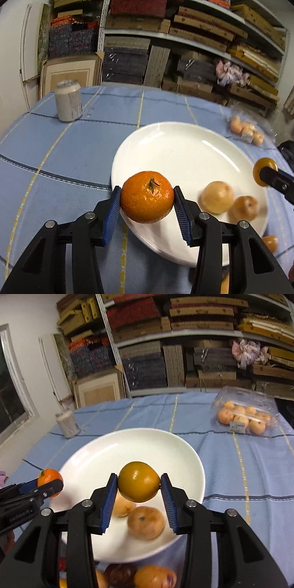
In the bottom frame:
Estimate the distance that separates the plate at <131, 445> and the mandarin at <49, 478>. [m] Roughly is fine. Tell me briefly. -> Taking depth into account, the plate at <131, 445> and the mandarin at <49, 478> are 0.18 m apart.
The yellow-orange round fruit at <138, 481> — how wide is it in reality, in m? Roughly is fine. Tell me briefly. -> The yellow-orange round fruit at <138, 481> is approximately 0.04 m in width.
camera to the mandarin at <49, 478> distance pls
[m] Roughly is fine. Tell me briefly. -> The z-distance from the camera to the mandarin at <49, 478> is 0.17 m.
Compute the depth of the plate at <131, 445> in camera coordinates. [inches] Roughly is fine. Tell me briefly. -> The range from the camera to the plate at <131, 445> is 12 in.
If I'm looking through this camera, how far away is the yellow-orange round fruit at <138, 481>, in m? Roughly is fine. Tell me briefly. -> The yellow-orange round fruit at <138, 481> lies at roughly 0.11 m from the camera.
